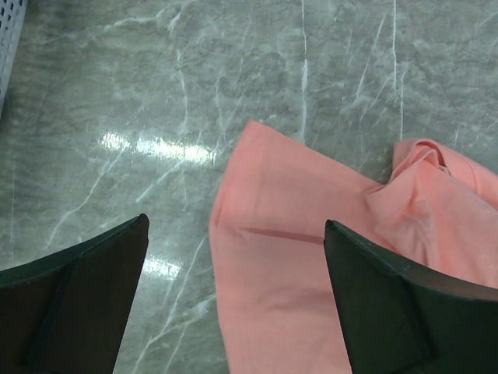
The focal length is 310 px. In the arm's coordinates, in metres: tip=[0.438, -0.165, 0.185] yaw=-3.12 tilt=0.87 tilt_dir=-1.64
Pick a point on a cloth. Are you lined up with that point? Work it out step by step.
Cloth: pixel (434, 214)
Spot straight below the gripper: (225, 203)
Error right in the image ≈ 0.190 m
Error up in the image ≈ -0.006 m
Image right, in the arm's axes = (cos(yaw), sin(yaw)) = (cos(-3.12), sin(-3.12)) = (-1.000, -0.022)
Image up, in the arm's axes = (-sin(yaw), cos(yaw)) = (0.022, -1.000)
Move = error right × image right + error up × image up = 0.190 × (-1.000, -0.022) + (-0.006) × (0.022, -1.000) = (-0.190, 0.002) m
New position = tip + move = (0.438, -0.165) + (-0.190, 0.002) = (0.248, -0.163) m
Distance to move = √((-0.190)² + 0.002²) = 0.190 m
Lined up (within 0.02 m)? 0.190 ≥ 0.02, so no
